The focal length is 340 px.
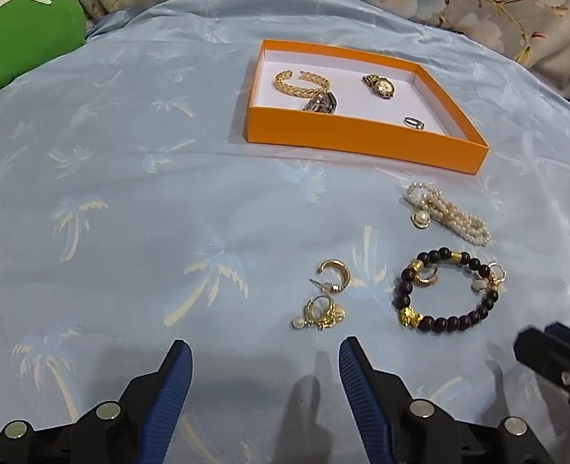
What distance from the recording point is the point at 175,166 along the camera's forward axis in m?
0.223

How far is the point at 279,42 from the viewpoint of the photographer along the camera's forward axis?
1.220 ft

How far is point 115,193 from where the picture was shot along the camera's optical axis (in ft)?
0.657

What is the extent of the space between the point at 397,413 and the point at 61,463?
87 mm

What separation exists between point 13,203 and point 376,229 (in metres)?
0.256

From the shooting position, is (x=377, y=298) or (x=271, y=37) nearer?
(x=377, y=298)

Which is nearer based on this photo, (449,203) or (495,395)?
(495,395)

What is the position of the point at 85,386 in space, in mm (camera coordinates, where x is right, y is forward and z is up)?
(-87, 117, -67)

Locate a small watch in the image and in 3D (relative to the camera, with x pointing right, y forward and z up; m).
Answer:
[381, 85], at (0.111, 0.345, 0.167)

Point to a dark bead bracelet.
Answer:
[449,293]

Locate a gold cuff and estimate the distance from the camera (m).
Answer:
(298,82), 0.352 m

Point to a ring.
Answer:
[415,122]

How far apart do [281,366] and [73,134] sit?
264 mm

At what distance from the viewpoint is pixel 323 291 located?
166mm

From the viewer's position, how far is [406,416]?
7.2 centimetres

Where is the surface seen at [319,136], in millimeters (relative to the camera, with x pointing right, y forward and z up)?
(27, 249, 73)

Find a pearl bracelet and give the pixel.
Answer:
(449, 214)

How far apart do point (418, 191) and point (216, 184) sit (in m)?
0.143

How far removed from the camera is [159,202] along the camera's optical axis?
19.7cm

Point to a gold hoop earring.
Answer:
(333,275)

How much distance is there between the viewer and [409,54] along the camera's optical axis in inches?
18.20

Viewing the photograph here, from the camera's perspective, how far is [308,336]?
0.148 metres

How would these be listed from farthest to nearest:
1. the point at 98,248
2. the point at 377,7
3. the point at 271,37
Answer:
the point at 377,7 > the point at 271,37 > the point at 98,248
